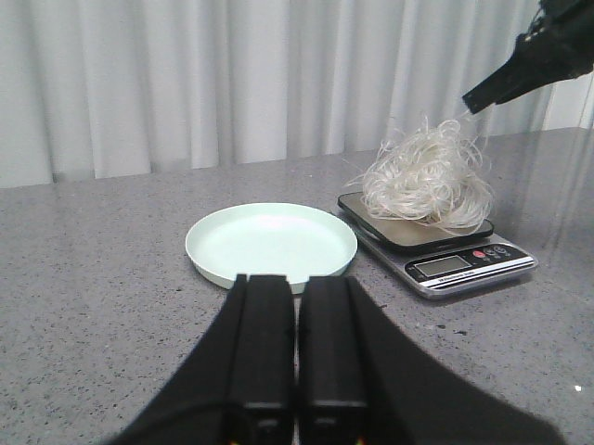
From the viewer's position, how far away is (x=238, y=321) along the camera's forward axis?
93 mm

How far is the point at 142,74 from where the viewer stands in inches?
26.94

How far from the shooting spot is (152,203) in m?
0.62

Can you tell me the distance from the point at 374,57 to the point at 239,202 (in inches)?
15.60

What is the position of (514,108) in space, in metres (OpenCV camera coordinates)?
(0.487, -0.209, 1.031)

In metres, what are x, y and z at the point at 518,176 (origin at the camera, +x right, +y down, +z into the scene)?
(0.367, -0.042, 0.763)

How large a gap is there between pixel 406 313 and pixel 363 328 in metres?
0.34

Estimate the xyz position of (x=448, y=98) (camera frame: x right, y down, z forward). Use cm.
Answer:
(30.8, -21.1, 93.3)

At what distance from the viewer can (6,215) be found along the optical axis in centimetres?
57.6

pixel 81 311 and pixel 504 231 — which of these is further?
pixel 504 231

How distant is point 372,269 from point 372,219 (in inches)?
2.41

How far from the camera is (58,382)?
0.33 metres

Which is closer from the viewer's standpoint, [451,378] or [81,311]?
[451,378]

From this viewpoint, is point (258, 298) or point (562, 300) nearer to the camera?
point (258, 298)

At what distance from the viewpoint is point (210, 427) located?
0.212 ft

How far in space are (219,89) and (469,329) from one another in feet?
1.79

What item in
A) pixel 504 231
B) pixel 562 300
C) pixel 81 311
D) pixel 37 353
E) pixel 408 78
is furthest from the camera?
pixel 408 78

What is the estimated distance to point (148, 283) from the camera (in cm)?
44.5

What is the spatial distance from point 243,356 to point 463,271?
0.40 m

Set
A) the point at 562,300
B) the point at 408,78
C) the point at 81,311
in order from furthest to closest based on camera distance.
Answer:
the point at 408,78
the point at 562,300
the point at 81,311

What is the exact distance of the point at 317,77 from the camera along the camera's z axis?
813mm

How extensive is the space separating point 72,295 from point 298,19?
1.828 feet

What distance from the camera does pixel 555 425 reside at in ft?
1.00
